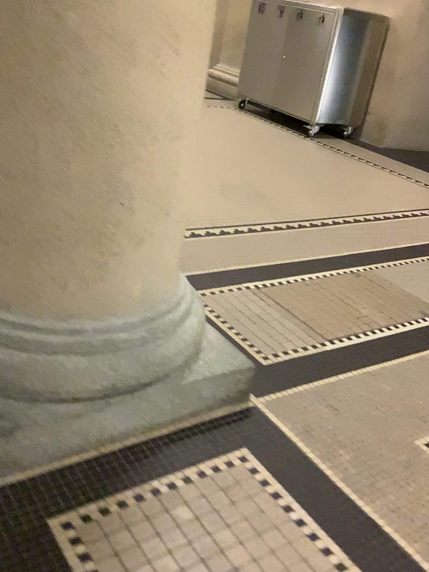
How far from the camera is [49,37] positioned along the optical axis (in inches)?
41.4

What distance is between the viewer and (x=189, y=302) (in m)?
1.55

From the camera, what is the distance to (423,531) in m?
1.25

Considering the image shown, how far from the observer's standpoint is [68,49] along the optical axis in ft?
3.47

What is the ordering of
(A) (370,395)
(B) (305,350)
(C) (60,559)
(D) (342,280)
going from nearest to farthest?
1. (C) (60,559)
2. (A) (370,395)
3. (B) (305,350)
4. (D) (342,280)

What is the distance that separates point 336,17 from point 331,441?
166 inches

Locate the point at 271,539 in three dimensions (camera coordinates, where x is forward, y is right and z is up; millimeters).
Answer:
(1176, 112, -497)

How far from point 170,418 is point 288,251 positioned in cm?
135

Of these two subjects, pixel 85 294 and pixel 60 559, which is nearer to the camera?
pixel 60 559

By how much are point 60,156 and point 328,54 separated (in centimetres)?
420

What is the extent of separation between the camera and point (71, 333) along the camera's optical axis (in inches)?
50.5

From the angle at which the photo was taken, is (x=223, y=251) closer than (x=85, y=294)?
No

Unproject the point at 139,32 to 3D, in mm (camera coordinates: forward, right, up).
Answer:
(1073, -134, 454)

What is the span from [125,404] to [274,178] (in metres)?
2.57

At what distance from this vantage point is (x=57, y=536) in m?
1.11

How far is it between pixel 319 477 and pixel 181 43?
966mm

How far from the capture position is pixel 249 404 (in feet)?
5.14

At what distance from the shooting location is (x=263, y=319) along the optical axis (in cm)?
200

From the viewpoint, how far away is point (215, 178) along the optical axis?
11.3 ft

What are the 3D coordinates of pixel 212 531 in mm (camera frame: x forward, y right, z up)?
(1174, -3, -479)

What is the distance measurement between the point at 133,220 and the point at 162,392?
1.36 ft

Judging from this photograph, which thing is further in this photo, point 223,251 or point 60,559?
point 223,251

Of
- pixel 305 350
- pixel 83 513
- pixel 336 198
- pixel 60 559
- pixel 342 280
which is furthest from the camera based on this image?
pixel 336 198
